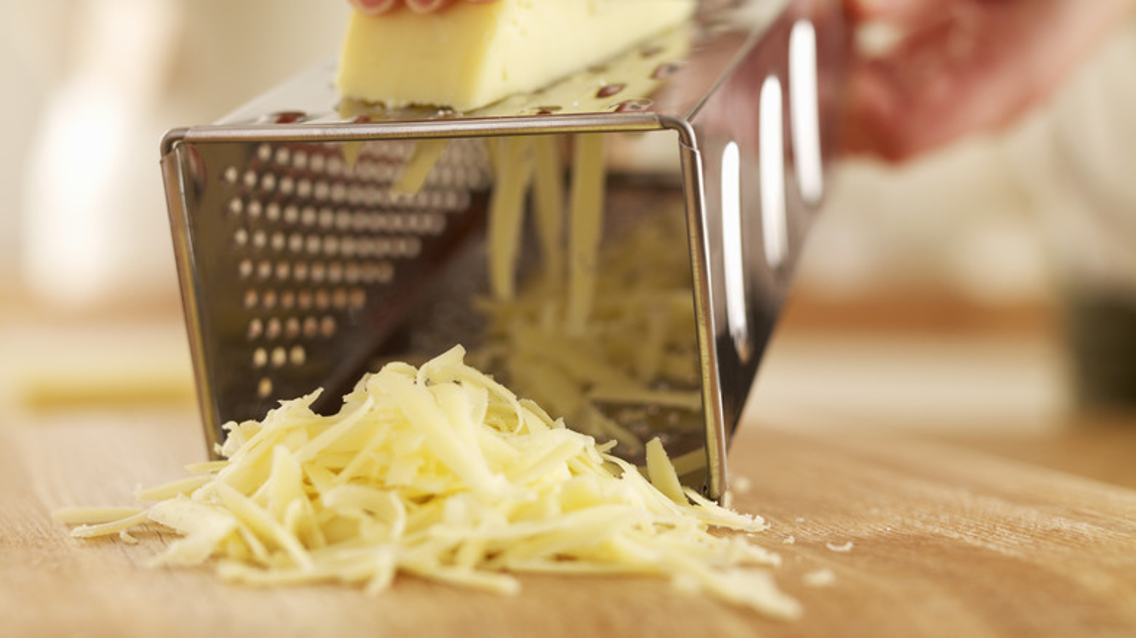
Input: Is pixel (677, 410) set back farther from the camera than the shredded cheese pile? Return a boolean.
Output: True
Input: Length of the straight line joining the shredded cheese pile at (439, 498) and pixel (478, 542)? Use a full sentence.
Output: In the real scene, the shredded cheese pile at (439, 498) and pixel (478, 542) are separated by 0.018 m, point to point.
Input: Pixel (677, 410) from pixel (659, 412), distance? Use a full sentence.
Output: Taking depth into account, pixel (677, 410) and pixel (659, 412) are 0.005 m apart.
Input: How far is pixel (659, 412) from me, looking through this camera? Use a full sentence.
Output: Seen from the camera, pixel (659, 412) lies at a depth of 0.412 m.
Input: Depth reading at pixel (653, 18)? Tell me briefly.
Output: Pixel (653, 18) is at a depth of 0.436 m.
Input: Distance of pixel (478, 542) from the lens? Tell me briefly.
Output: Pixel (478, 542) sits 0.324 m from the camera.
